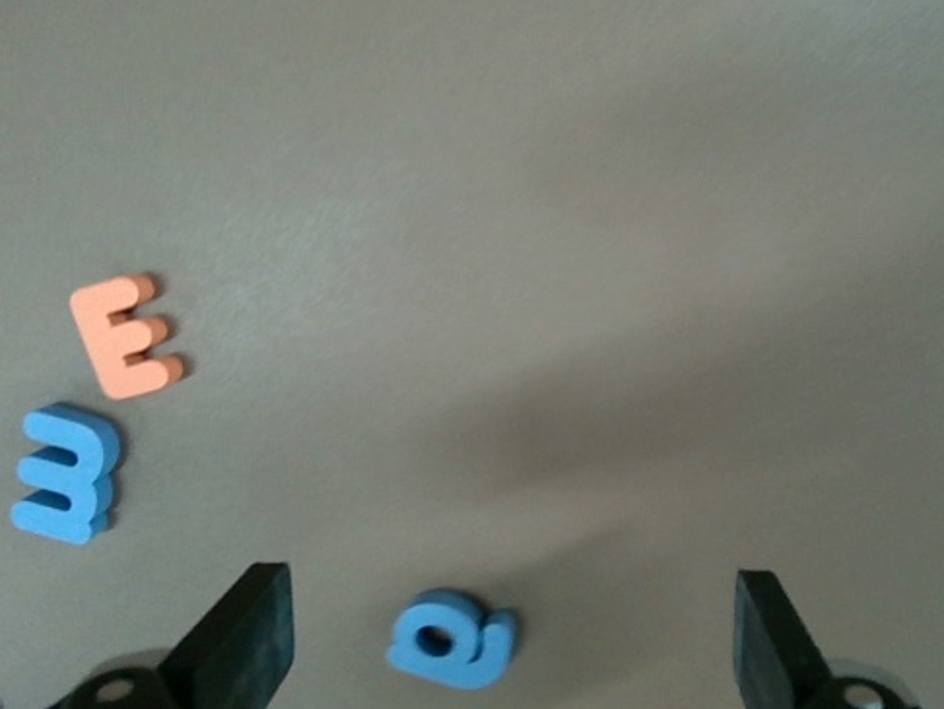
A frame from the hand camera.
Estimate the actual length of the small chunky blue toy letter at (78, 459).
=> 3.8 cm
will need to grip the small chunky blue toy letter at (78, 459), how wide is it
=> 2.5 cm
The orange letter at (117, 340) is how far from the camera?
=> 20.2 cm
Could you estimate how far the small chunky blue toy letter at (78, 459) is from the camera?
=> 21.0 cm
